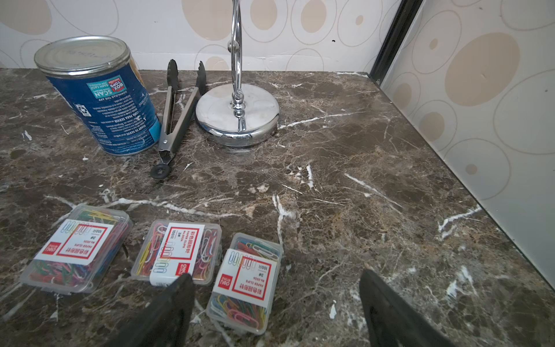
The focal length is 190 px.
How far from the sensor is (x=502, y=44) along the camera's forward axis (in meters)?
0.302

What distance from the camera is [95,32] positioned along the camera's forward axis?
39.2cm

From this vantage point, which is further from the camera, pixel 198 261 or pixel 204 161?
pixel 204 161

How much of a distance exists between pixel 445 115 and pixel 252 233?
1.447ft

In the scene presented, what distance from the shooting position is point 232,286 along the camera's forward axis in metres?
0.168

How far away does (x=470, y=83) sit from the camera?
34.5 cm

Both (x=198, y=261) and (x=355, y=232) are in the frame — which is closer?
(x=198, y=261)

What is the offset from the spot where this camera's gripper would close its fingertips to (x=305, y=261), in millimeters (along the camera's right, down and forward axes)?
(31, 39, 115)

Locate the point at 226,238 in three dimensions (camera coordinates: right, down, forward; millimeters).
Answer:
(-56, 69, 218)

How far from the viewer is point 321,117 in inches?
14.53

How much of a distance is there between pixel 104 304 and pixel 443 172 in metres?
0.456

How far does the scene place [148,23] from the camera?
39.7 centimetres

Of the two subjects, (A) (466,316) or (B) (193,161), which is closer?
(A) (466,316)

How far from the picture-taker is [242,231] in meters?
0.224

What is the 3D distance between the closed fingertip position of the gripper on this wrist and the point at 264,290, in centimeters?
8.7

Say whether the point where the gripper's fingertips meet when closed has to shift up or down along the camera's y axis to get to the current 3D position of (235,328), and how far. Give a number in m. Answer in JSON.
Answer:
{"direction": "down", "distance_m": 0.078}

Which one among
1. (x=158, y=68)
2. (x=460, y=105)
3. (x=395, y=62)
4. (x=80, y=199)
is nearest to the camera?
(x=80, y=199)

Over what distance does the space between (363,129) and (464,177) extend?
211mm

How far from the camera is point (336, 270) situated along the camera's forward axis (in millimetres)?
208

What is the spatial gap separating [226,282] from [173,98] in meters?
0.302

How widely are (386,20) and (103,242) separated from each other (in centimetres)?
64.6

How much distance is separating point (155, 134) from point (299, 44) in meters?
0.382

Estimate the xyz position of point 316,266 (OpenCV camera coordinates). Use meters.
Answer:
(0.043, 0.094, 0.208)

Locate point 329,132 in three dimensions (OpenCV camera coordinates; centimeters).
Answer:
(9.4, -6.5, 34.4)

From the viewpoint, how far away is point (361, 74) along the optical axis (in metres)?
0.497

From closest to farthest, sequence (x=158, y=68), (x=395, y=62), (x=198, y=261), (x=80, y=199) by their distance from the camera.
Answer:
(x=198, y=261), (x=80, y=199), (x=158, y=68), (x=395, y=62)

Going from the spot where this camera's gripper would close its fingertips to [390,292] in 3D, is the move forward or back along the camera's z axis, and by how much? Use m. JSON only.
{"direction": "back", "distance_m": 0.018}
